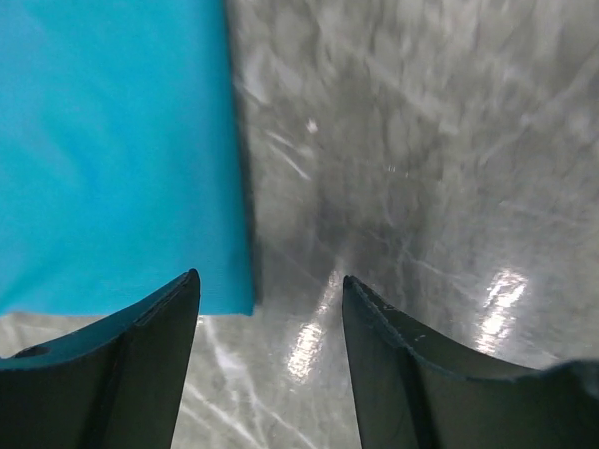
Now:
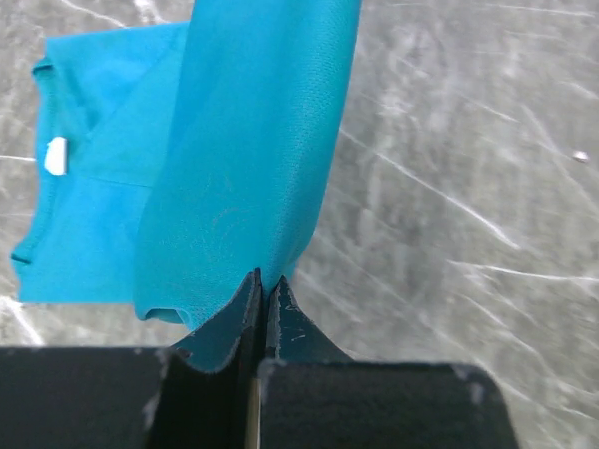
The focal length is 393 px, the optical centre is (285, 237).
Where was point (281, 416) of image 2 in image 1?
on the gripper
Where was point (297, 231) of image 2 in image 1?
moved
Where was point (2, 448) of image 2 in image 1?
on the gripper
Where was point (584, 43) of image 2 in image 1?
out of view
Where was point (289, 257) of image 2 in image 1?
moved
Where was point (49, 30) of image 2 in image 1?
out of view
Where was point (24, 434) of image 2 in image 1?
on the gripper
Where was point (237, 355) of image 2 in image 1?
on the gripper
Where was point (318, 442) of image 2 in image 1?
on the gripper
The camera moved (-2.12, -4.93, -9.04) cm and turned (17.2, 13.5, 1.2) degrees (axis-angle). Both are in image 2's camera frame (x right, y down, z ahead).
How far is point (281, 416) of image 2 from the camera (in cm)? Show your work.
In image 1: it moves with the camera, so can't triangulate
Depth ≈ 3.1 cm
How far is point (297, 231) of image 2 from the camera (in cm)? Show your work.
In image 1: it moved, so can't triangulate
Depth ≈ 14.6 cm
